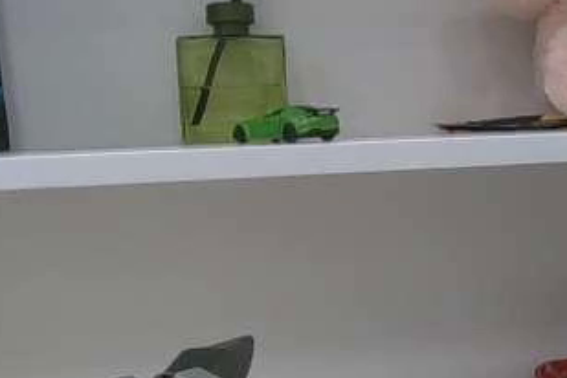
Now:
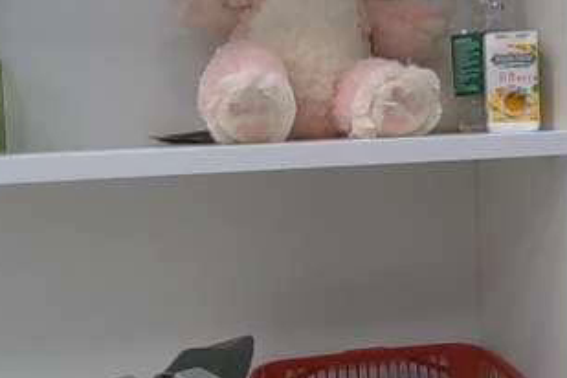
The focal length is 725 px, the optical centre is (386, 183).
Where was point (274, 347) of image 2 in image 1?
[546, 348]
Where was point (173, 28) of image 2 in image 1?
[454, 10]
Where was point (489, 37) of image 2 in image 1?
out of view
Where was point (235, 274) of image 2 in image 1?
[508, 270]
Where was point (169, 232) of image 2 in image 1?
[444, 225]
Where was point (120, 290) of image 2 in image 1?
[393, 287]
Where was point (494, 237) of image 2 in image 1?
out of view
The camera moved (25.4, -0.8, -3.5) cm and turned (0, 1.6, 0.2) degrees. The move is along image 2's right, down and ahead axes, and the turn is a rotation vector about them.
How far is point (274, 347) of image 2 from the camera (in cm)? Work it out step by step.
In image 1: (546, 348)
Lens distortion: small
Without the rotation = (546, 348) rotated by (0, -1.6, -0.2) degrees = (525, 347)
Parallax in x = 525 - 274 = 251 px
Pixels from centre = 525 - 386 = 139 px
Depth = (focal length * move right - pixels from centre * move ahead) / parallax = (725 * 25.4 - 139 * (-3.5)) / 251 = (18415 - (-486.5)) / 251 = 18901.5 / 251 = 75.3 cm
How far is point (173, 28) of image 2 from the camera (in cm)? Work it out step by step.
In image 1: (454, 10)
Lens distortion: small
Without the rotation = (454, 10) rotated by (0, -1.6, -0.2) degrees = (433, 10)
Parallax in x = 433 - 173 = 260 px
Pixels from centre = 433 - 386 = 47 px
Depth = (focal length * move right - pixels from centre * move ahead) / parallax = (725 * 25.4 - 47 * (-3.5)) / 260 = (18415 - (-164.5)) / 260 = 18579.5 / 260 = 71.5 cm
